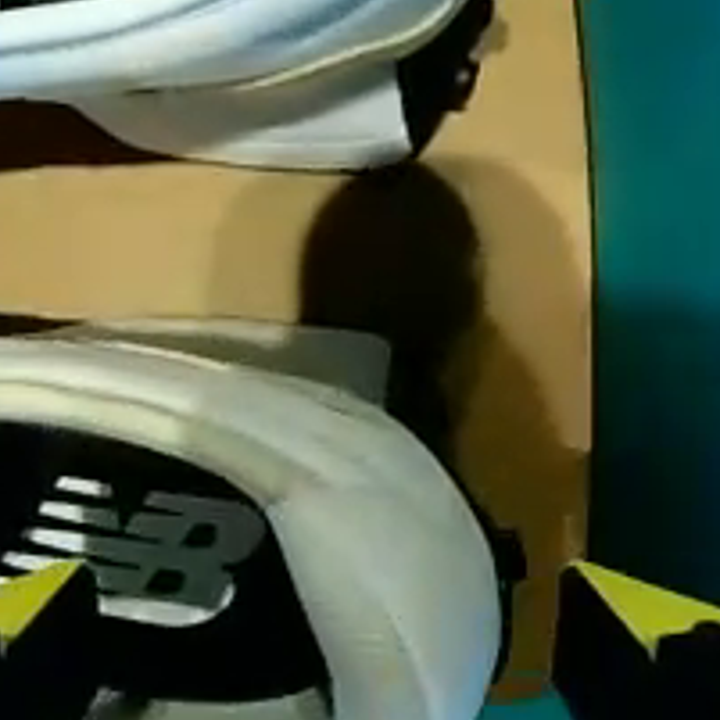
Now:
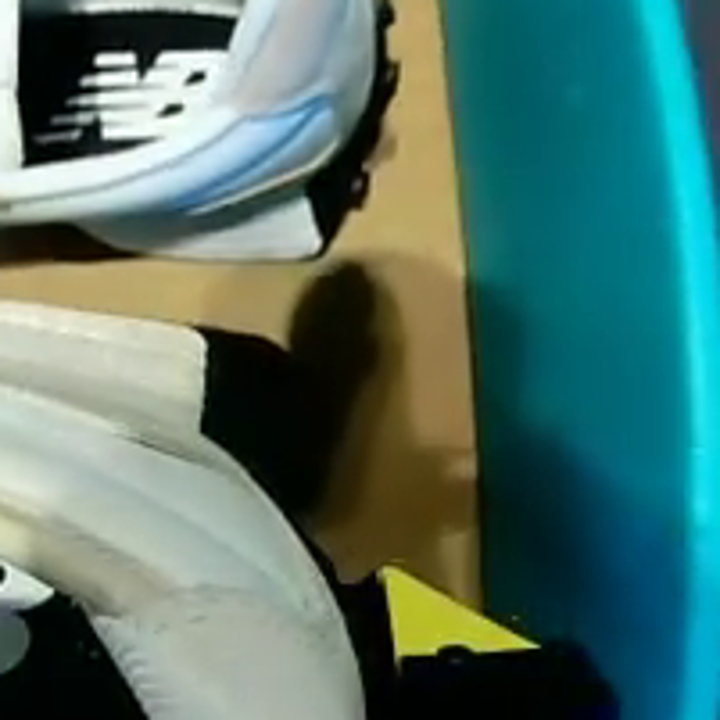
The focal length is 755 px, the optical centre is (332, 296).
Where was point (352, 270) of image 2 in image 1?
[446, 196]
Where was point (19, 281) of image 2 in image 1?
[20, 192]
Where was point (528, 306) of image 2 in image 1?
[697, 247]
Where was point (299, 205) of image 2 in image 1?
[387, 96]
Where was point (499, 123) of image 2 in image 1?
[655, 5]
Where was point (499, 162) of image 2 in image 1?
[654, 56]
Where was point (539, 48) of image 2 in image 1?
out of view
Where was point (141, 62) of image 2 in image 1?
out of view
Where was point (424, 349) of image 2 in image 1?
[535, 296]
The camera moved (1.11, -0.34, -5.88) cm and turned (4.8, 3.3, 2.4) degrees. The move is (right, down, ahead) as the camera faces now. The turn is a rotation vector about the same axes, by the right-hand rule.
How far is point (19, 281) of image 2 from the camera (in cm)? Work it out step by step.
Match in image 1: (20, 192)
Lens distortion: too large to triangulate
Depth by eye ≈ 24.5 cm
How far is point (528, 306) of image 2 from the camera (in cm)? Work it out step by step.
Match in image 1: (697, 247)
Lens distortion: too large to triangulate
Depth by eye ≈ 20.1 cm
